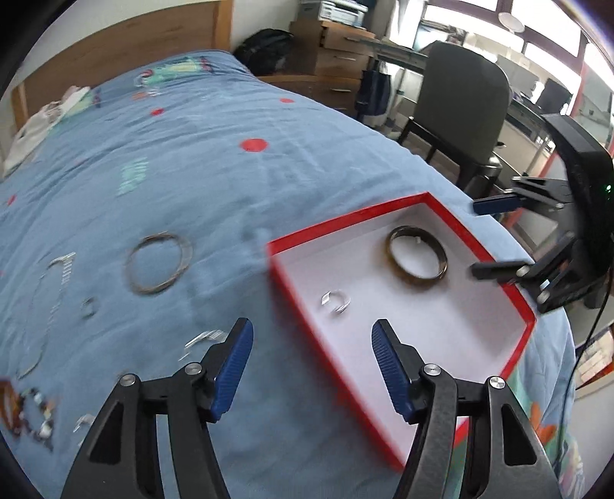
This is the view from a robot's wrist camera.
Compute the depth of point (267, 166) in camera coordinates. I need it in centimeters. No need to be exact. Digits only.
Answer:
30
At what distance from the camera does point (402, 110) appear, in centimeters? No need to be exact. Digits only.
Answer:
142
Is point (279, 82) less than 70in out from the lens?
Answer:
yes
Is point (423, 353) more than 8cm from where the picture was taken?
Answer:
yes
